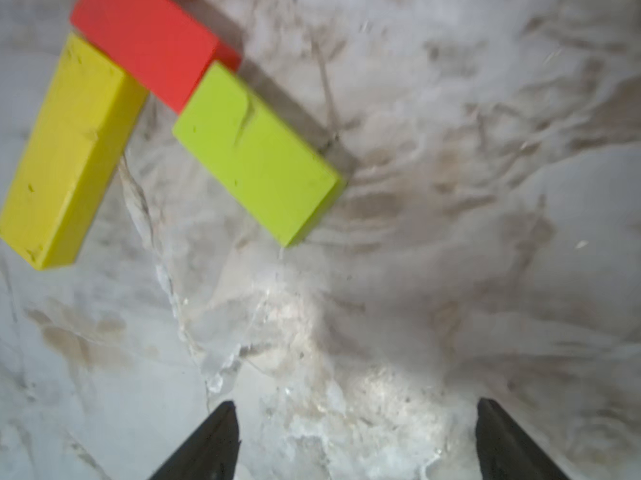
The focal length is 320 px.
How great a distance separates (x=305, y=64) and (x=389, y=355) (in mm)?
108

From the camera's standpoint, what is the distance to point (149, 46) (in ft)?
0.412

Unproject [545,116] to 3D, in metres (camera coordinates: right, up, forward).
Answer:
(0.075, 0.039, 0.099)

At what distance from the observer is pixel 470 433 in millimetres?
115

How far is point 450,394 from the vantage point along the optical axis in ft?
0.382

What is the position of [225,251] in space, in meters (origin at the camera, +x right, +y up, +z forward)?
(-0.038, -0.004, 0.141)

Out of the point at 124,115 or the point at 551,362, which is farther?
the point at 124,115

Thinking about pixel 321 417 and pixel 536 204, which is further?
pixel 321 417

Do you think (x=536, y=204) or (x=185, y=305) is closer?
(x=536, y=204)

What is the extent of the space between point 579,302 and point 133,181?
18.2 cm

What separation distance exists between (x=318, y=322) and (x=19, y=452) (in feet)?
0.590

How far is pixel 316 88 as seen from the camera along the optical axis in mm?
122

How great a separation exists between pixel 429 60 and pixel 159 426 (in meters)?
0.185

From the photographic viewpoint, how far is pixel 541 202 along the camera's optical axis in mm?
101

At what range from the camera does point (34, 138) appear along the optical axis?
0.147 m

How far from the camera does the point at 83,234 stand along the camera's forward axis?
0.160 meters

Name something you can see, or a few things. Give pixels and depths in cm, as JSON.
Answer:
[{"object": "green block", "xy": [256, 154], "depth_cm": 11.6}]

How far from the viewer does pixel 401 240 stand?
117mm
